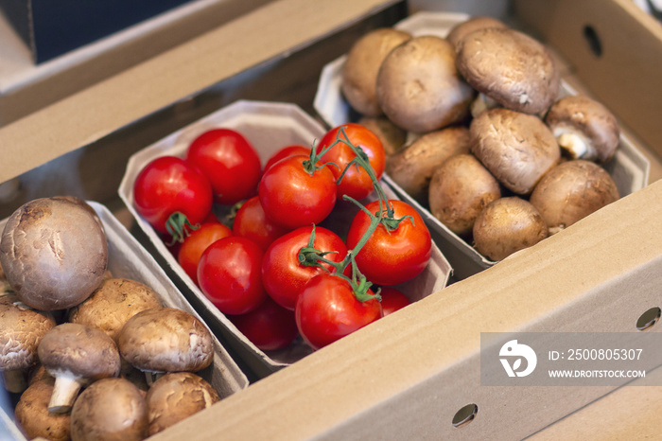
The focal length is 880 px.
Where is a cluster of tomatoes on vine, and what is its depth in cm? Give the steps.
Pixel: (287, 234)
Edge pixels: (133, 188), (420, 271)
Size in pixels = sqrt((420 - 133)^2 + (271 - 188)^2) = 299 px
Actual size: about 16.0 cm
Distance from the camera = focal length * actual size / size in pixels = 880 * 16.0 / 299 = 47.1 cm
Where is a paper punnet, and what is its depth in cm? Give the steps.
Pixel: (446, 238)
Edge pixels: (319, 82), (622, 196)
Size in pixels = sqrt((622 - 319)^2 + (196 - 82)^2) = 324 px
Actual size: about 20.1 cm
Distance from the camera = focal length * actual size / size in pixels = 880 * 20.1 / 324 = 54.6 cm
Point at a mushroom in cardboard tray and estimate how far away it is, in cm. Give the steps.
Pixel: (509, 69)
Edge pixels: (459, 43), (557, 96)
Size in pixels = sqrt((557 - 459)^2 + (96 - 43)^2) = 111 px
Actual size: about 6.5 cm
Distance from the camera = focal length * actual size / size in pixels = 880 * 6.5 / 111 = 51.5 cm
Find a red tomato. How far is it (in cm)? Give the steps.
Pixel: (391, 245)
Edge pixels: (347, 237), (431, 253)
Size in pixels = sqrt((431 - 347)^2 + (253 - 237)^2) = 86 px
Actual size: about 4.5 cm
Distance from the camera = focal length * actual size / size in pixels = 880 * 4.5 / 86 = 46.0 cm
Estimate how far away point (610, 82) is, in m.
0.62
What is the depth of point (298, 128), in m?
0.56
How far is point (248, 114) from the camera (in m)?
0.57
